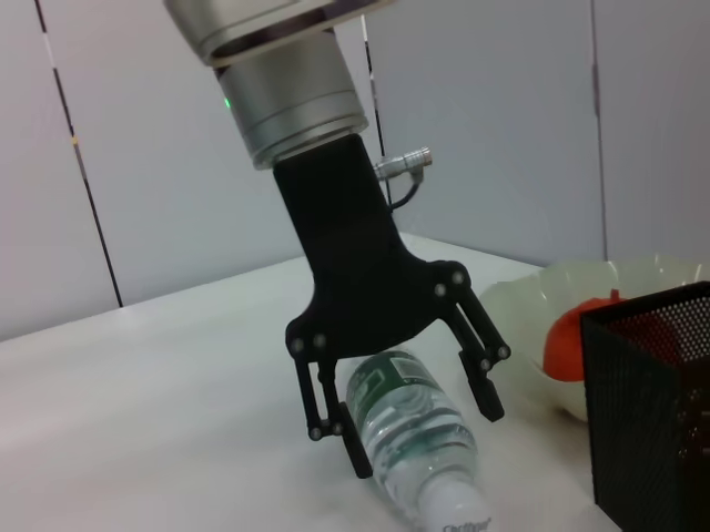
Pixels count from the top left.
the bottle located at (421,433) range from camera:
355 millimeters
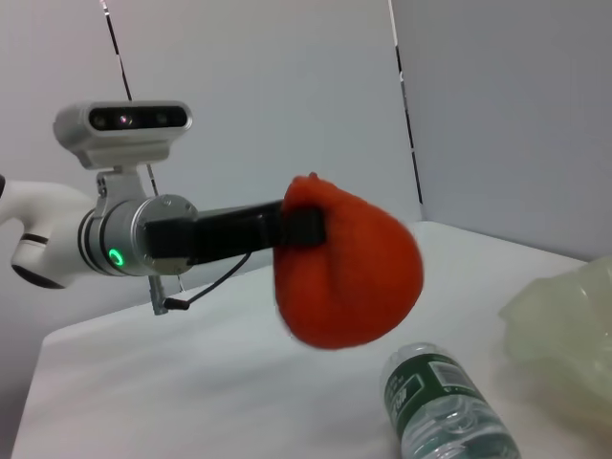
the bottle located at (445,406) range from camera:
326 millimeters
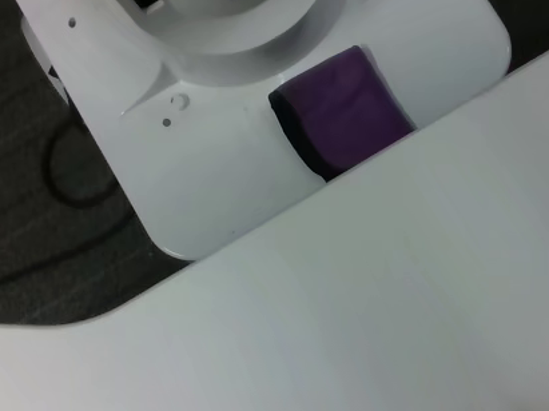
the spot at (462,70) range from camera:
774 millimeters
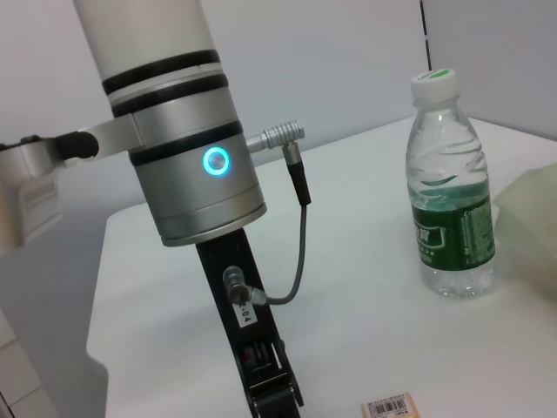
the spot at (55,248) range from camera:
863 millimeters
